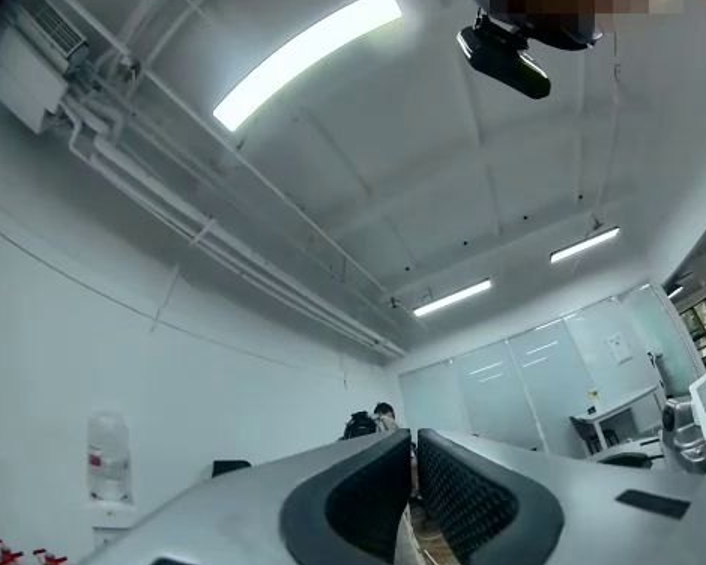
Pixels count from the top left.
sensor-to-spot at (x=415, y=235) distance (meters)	3.3
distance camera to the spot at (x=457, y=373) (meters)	3.5
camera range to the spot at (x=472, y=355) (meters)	3.5
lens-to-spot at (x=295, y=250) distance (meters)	3.1
